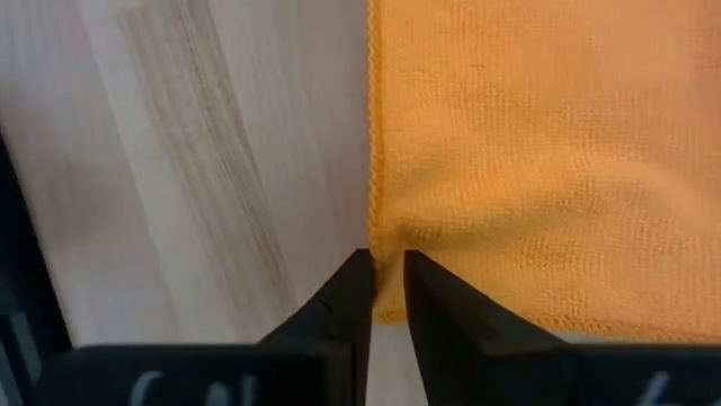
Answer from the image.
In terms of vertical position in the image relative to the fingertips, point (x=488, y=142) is further up.
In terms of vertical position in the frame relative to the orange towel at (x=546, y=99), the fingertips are further down.
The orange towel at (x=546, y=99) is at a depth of 11.6 cm.
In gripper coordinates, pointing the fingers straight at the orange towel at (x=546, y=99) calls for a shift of 4.9 cm right and 4.6 cm up.
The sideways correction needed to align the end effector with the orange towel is 4.9 cm right.
